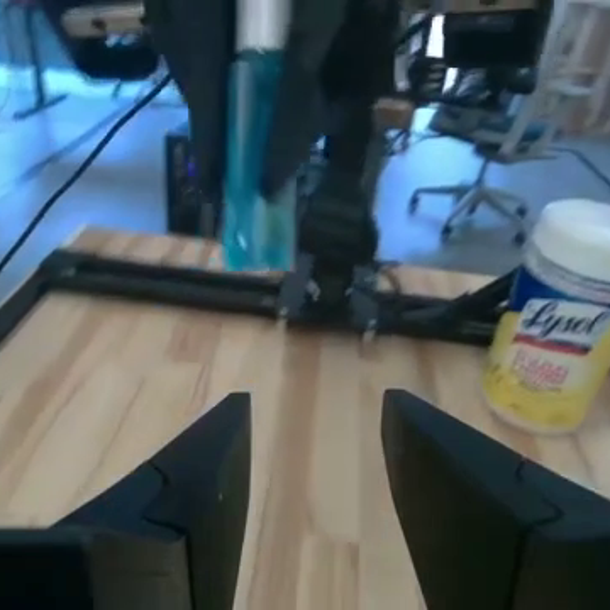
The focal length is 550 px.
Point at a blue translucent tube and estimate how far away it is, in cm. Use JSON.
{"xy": [260, 221], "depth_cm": 16.8}
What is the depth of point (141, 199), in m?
3.16
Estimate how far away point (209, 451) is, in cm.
7.7
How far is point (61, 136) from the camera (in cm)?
401.8
